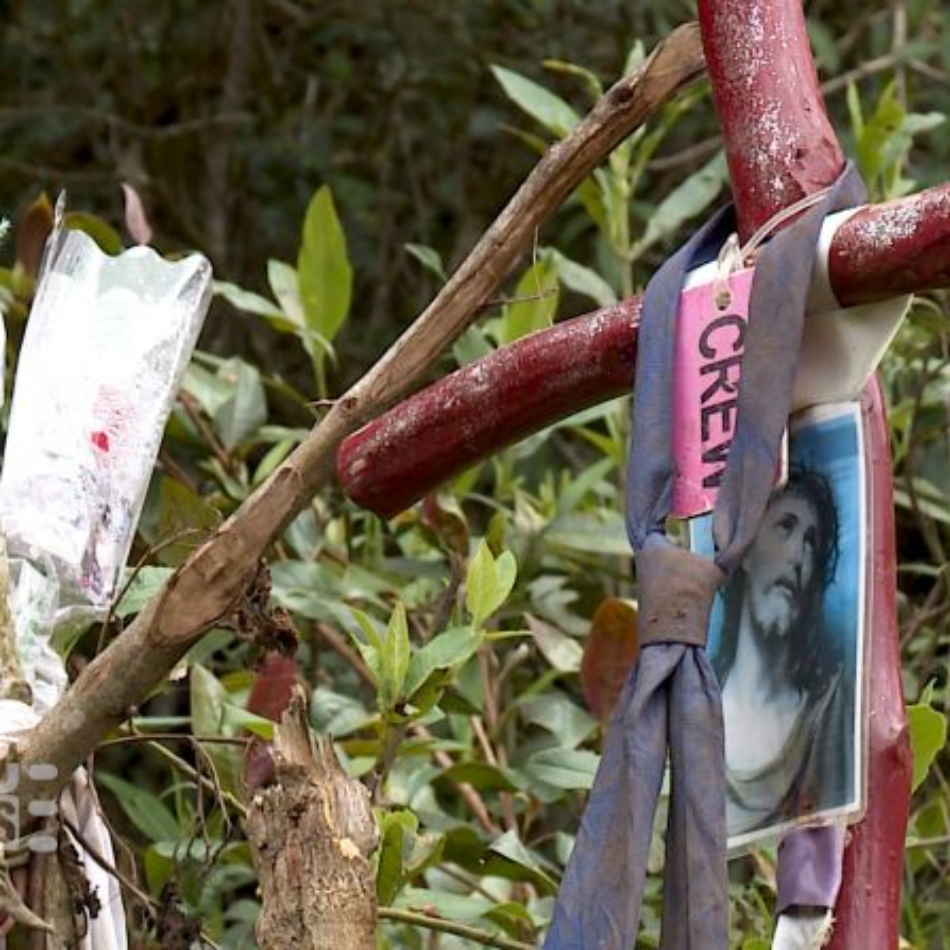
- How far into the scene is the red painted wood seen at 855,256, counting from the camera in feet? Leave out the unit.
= 6.0
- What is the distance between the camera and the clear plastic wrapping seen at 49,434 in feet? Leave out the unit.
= 6.8
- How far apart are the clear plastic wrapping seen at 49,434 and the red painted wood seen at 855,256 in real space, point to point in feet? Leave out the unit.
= 1.6
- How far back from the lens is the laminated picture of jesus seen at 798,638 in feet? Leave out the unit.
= 6.0
